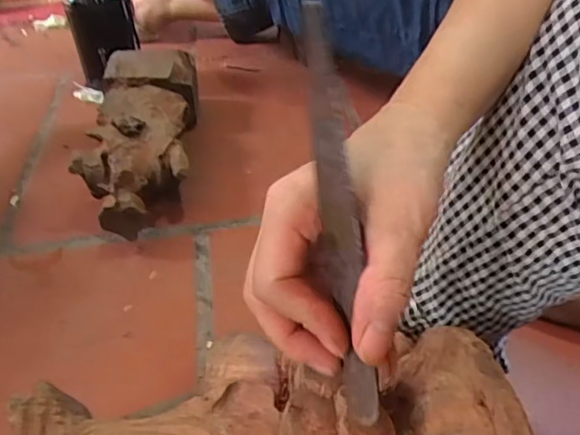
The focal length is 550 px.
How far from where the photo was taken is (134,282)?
64.2 centimetres

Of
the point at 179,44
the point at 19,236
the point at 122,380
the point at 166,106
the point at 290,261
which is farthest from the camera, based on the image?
the point at 179,44

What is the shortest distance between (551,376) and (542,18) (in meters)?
0.38

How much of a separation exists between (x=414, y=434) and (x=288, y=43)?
0.84 m

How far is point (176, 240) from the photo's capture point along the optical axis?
696 millimetres

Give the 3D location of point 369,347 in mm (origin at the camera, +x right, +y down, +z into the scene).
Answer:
(31, 50, 208)

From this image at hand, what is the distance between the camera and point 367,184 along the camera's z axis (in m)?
0.23

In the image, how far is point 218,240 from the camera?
0.69m

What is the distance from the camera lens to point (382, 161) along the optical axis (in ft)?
0.77

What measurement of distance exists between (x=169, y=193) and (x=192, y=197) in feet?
0.11

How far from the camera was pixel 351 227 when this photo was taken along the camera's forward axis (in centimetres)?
22.1

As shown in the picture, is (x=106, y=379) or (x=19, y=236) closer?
(x=106, y=379)

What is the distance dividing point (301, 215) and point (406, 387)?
0.15 metres

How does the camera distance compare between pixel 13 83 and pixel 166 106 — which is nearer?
pixel 166 106

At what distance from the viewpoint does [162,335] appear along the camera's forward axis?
585mm

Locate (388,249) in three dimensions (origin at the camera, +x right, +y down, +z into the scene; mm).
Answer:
(40, 13, 217)

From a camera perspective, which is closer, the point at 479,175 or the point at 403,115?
the point at 403,115

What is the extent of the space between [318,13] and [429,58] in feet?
1.87

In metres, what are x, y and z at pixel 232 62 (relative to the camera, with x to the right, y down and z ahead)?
(-0.107, -0.291, 1.027)

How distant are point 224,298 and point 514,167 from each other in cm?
39.6

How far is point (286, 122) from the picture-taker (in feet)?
2.94

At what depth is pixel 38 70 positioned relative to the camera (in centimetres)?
106.0

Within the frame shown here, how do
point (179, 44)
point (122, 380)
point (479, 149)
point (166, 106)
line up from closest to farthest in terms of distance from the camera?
1. point (479, 149)
2. point (122, 380)
3. point (166, 106)
4. point (179, 44)
